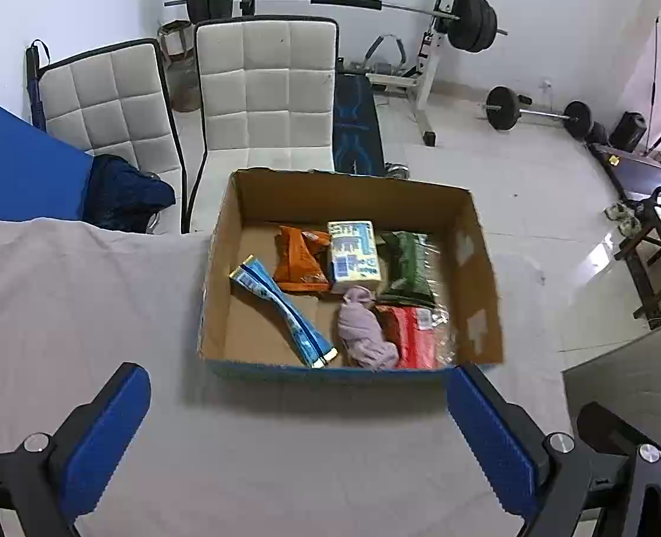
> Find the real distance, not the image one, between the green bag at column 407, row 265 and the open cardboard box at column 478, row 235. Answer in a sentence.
A straight line from the green bag at column 407, row 265 to the open cardboard box at column 478, row 235 would be 4.1 inches long.
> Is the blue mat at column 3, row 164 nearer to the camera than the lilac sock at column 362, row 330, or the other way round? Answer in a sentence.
Of the lilac sock at column 362, row 330 and the blue mat at column 3, row 164, the shallower in depth is the lilac sock.
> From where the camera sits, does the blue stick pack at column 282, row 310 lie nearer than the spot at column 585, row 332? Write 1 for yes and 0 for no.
1
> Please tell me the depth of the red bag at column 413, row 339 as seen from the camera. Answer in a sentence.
Looking through the camera, the red bag at column 413, row 339 is about 17.2 inches away.
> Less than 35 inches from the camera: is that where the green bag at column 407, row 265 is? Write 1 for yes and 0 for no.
1
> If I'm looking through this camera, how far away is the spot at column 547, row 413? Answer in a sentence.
In this image, the depth of the spot at column 547, row 413 is roughly 17.1 inches.
